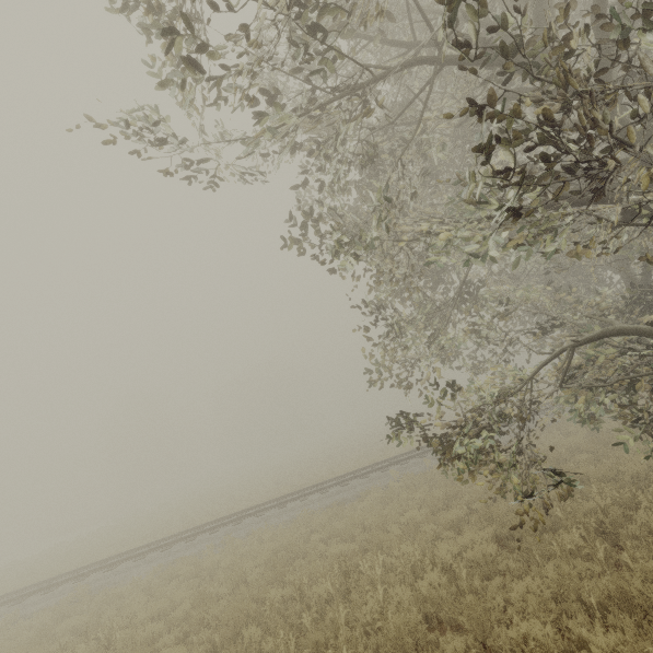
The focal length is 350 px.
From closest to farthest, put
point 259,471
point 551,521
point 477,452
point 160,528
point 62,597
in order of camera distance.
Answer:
point 477,452 → point 551,521 → point 62,597 → point 160,528 → point 259,471

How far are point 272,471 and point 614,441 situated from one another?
3002cm

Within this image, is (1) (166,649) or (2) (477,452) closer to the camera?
(2) (477,452)

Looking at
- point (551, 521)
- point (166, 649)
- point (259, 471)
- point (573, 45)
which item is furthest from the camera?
point (259, 471)

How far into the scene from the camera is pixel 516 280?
38.7 ft

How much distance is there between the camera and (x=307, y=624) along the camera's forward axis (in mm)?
6757

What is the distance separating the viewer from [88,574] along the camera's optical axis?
1492cm

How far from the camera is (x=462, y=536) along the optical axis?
28.4ft

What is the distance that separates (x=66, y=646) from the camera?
8.63 meters

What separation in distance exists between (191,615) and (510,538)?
7.90 meters

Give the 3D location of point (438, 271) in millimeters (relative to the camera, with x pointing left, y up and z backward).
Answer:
(-3637, 1768, -11599)

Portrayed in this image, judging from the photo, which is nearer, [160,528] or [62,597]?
[62,597]

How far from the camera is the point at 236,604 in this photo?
8004 millimetres

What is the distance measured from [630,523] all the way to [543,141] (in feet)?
25.6

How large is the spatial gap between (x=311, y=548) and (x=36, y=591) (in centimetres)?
1326

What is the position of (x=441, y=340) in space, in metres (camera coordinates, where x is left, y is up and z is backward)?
(-2.96, -0.39, -9.11)

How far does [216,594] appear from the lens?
1001cm

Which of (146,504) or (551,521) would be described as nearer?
(551,521)

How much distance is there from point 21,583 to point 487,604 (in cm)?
2352

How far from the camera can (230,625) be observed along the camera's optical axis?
743 centimetres

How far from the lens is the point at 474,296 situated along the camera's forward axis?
35.9 ft
